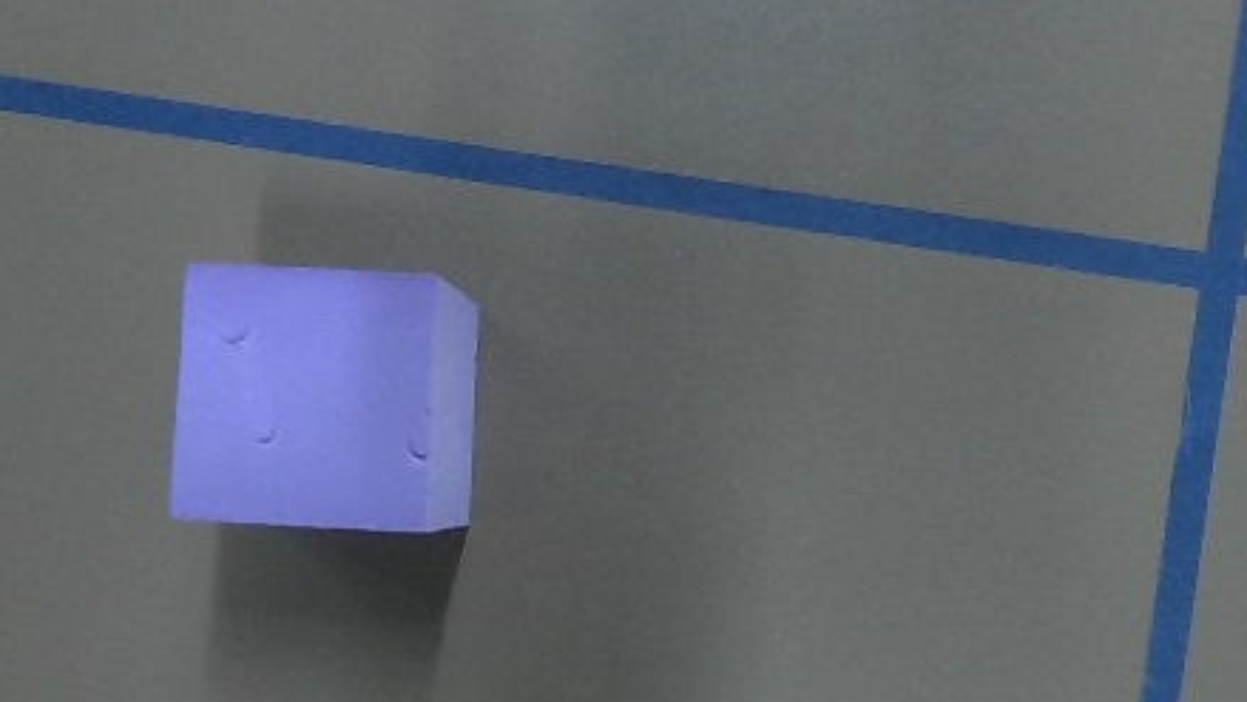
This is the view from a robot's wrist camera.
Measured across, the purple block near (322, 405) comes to 8 cm.
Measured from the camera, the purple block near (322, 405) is 30 cm away.
